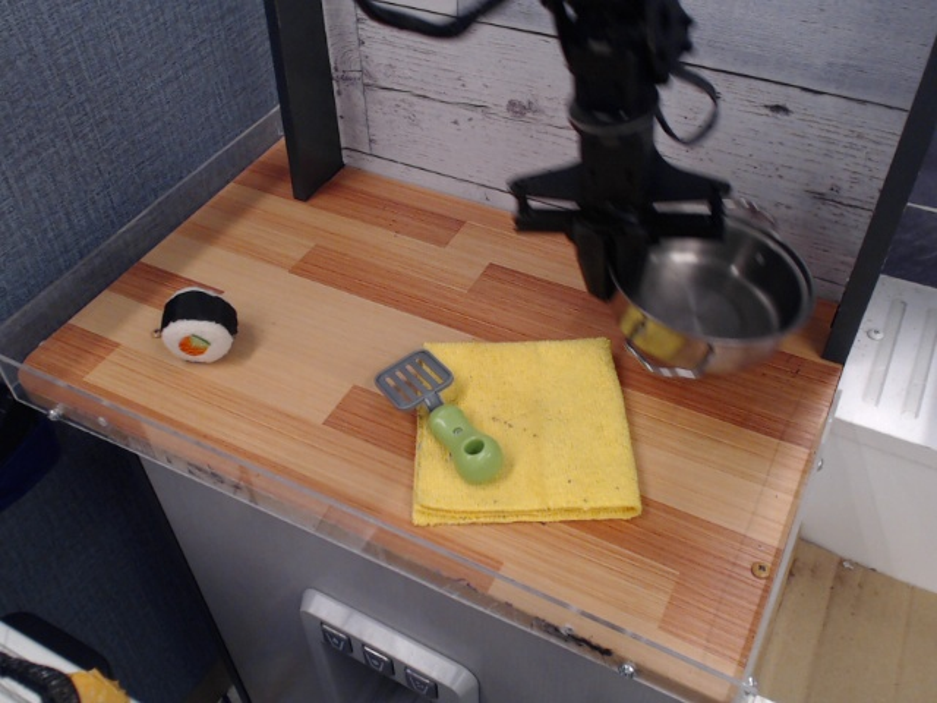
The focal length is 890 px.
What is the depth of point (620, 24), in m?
0.36
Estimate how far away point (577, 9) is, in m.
0.37
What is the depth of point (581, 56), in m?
0.36
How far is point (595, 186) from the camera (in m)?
0.41
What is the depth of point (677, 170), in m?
0.42
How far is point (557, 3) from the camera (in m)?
0.36
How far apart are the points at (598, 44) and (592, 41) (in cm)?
0.3
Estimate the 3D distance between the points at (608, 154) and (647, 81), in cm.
3.7
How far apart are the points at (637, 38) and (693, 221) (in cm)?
10.0
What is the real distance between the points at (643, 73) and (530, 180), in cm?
8.3
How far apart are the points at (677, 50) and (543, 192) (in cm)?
8.8
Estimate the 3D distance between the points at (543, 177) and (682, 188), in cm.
6.6
